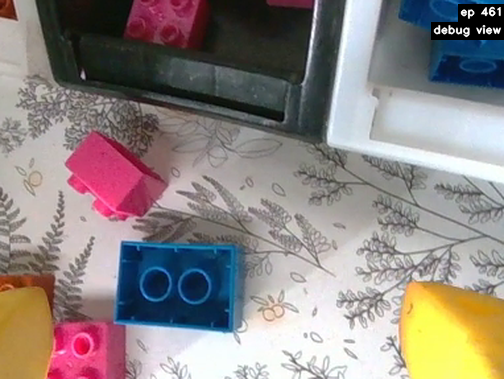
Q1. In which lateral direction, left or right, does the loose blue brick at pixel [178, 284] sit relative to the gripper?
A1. left

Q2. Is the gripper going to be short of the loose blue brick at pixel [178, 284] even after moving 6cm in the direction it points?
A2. yes

